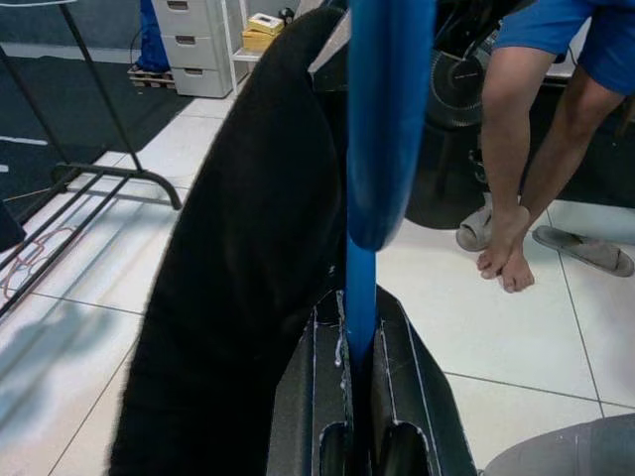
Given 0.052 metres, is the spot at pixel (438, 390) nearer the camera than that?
No.
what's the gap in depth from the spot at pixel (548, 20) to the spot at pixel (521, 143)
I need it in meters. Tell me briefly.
0.129 metres more distance.
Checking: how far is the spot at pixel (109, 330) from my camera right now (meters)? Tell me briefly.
0.975 metres, roughly.
